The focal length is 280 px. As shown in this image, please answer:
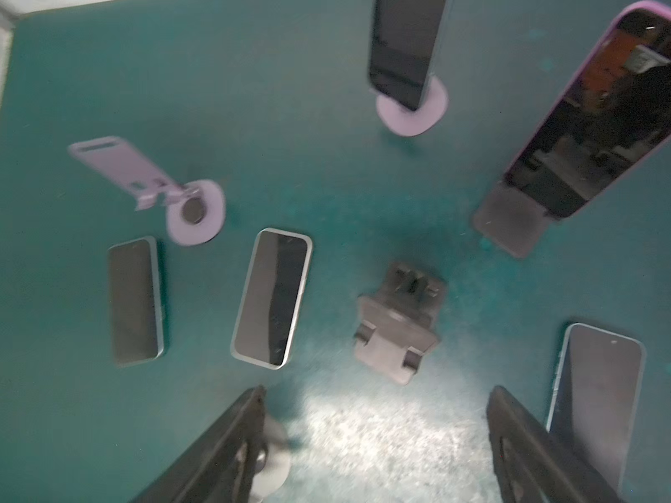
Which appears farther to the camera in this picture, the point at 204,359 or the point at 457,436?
the point at 204,359

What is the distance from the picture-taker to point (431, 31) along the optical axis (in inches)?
8.87

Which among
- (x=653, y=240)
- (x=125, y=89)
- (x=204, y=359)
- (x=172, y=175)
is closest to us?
(x=653, y=240)

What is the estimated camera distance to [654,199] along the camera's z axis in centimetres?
25.6

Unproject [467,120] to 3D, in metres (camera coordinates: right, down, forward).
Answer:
(0.163, -0.150, 0.323)

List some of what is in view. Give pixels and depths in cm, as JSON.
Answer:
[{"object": "purple-cased phone", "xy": [630, 109], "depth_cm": 15.9}]

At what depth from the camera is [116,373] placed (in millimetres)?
414

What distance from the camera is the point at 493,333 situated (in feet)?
0.945

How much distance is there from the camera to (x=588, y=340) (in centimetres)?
25.4

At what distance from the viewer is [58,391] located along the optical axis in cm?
43.4

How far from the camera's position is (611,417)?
24.2cm

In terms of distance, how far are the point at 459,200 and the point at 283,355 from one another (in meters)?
0.269

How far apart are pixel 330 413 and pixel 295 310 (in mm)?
115

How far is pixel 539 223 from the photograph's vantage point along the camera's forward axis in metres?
0.282

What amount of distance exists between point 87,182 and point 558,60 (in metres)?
0.661

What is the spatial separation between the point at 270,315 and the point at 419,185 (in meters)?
0.233

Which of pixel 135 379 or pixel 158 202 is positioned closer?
pixel 135 379

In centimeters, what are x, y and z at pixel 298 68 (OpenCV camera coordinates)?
(-4.9, -24.0, 39.9)
